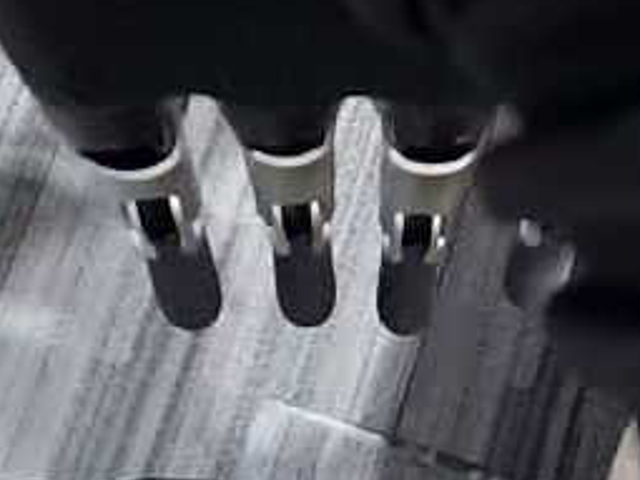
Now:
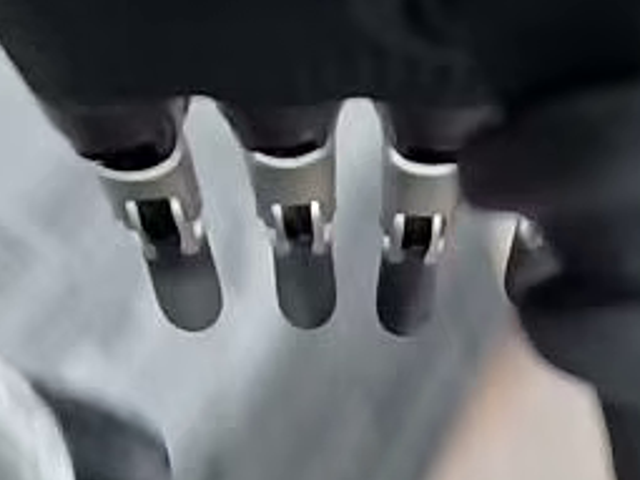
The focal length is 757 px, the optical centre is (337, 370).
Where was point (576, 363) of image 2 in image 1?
on the gripper
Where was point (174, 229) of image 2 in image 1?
on the gripper
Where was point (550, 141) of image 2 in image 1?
on the gripper
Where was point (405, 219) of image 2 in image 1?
on the gripper
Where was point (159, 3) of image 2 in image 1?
on the gripper
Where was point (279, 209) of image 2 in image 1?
on the gripper
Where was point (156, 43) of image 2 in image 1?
on the gripper
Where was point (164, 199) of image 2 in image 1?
on the gripper
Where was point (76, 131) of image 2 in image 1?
on the gripper
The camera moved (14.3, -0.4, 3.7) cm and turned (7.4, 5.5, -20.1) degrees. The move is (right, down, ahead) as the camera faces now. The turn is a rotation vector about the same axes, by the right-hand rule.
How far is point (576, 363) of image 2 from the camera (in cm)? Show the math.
In image 1: it moves with the camera, so can't triangulate
Depth ≈ 7.0 cm
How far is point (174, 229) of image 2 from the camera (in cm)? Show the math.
In image 1: it moves with the camera, so can't triangulate
Depth ≈ 14.5 cm
